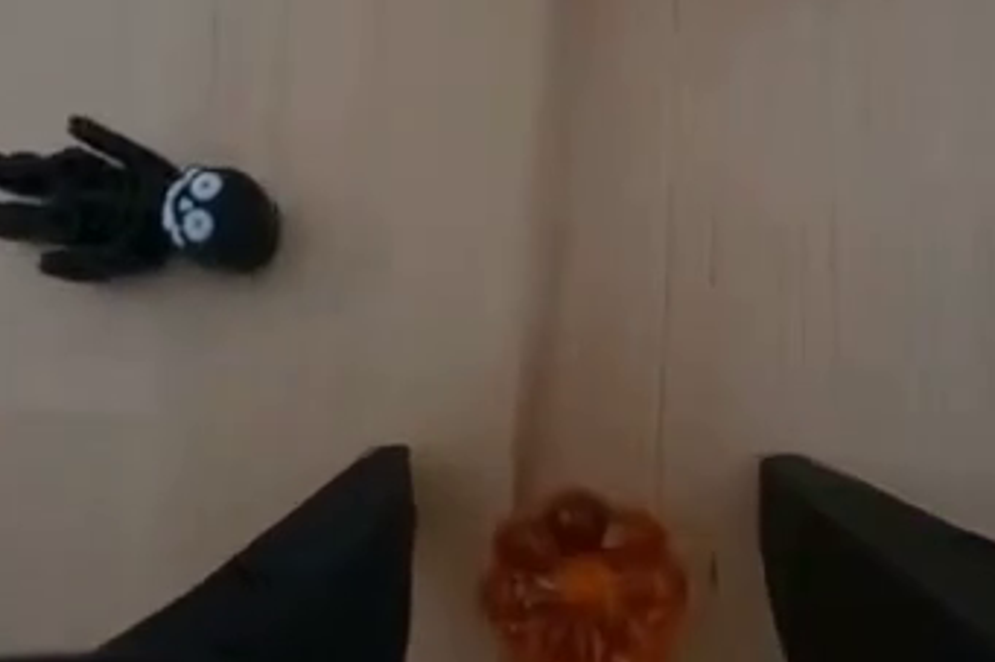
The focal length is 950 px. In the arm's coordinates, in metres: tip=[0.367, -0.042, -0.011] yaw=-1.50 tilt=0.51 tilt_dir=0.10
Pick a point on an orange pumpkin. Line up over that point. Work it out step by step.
Orange pumpkin: at (585, 578)
Where the gripper would land: (626, 501)
Offset right in the picture ≈ -0.005 m
Offset up in the picture ≈ -0.009 m
Picture right, in the arm's axes = (cos(yaw), sin(yaw)) = (cos(-1.50), sin(-1.50)) = (0.071, -0.997)
Picture up, in the arm's axes = (-sin(yaw), cos(yaw)) = (0.997, 0.071)
Move = offset right * picture right + offset up * picture up = -0.005 * (0.071, -0.997) + (-0.009) * (0.997, 0.071) = (-0.009, 0.004) m
Target = tip + move = (0.367, -0.042) + (-0.009, 0.004) = (0.358, -0.038) m
Distance to move = sqrt((-0.009)^2 + 0.004^2) = 0.010 m
Lined up already (within 0.02 m)? 0.010 < 0.02, so yes
